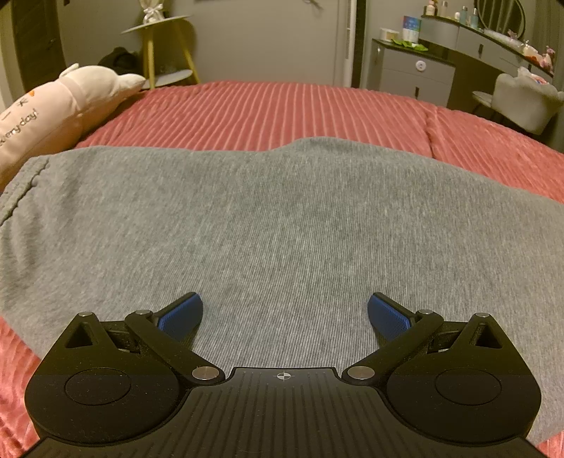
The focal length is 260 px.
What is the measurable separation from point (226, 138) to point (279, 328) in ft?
0.810

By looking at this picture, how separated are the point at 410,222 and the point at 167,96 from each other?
47.2 centimetres

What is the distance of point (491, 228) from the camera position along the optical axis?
0.560ft

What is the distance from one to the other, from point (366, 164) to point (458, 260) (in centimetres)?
10.5

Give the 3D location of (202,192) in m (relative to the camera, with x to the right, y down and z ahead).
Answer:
(-0.062, -0.030, 0.191)

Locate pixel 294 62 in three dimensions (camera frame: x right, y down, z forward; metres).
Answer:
(0.070, -1.122, 1.475)

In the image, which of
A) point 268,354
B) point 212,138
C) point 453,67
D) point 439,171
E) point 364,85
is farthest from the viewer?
point 364,85

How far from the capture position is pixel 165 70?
4.930ft

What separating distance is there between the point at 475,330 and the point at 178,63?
2044 mm

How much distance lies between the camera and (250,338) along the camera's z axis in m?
0.129

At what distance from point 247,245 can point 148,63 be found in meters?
1.661

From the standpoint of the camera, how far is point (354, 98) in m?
0.392

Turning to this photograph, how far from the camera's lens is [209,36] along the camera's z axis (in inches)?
54.60

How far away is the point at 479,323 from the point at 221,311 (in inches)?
4.98

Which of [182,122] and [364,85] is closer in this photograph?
[182,122]

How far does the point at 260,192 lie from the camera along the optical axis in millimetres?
188

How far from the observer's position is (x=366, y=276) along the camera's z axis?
152mm

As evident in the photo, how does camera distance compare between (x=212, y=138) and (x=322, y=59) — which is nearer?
(x=212, y=138)

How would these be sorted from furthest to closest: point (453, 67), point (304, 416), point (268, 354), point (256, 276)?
point (453, 67) → point (256, 276) → point (268, 354) → point (304, 416)

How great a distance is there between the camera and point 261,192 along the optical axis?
188 mm

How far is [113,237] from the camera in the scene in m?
0.171

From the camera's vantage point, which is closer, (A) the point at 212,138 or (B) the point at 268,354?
(B) the point at 268,354

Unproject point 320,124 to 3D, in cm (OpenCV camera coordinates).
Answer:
(4.6, -14.0, 31.9)
